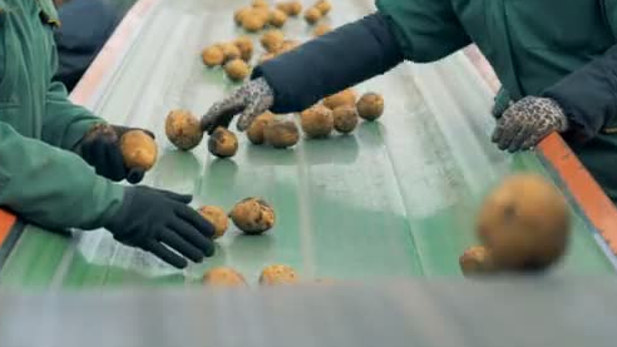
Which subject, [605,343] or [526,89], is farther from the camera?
[526,89]

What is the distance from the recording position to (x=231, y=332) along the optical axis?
65cm

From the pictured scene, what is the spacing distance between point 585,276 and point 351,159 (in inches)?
77.2

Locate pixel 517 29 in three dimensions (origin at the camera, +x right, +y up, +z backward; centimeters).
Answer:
(55, 38, -242)

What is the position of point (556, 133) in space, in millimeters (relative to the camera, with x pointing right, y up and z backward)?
(575, 93, -2124)

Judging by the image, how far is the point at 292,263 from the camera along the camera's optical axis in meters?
2.02

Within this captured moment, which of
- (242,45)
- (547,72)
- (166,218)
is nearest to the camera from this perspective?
(166,218)

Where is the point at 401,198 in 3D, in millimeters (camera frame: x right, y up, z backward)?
(239, -64, -2341)

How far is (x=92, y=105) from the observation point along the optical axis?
279cm

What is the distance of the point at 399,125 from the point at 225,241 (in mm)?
965

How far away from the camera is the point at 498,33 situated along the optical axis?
2.47m

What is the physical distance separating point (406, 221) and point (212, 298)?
61.5 inches

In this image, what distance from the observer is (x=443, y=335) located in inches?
24.5

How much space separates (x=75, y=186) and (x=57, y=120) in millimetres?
521

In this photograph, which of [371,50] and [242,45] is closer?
[371,50]

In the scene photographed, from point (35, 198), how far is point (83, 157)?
1.50 ft

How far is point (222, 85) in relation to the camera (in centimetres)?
330

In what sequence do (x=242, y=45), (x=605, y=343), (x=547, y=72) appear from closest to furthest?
1. (x=605, y=343)
2. (x=547, y=72)
3. (x=242, y=45)

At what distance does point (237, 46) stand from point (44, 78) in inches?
59.4

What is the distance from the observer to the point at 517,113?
83.8 inches

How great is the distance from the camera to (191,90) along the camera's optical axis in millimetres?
3224

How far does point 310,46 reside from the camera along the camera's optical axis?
2.64 m

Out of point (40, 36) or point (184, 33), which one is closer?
point (40, 36)
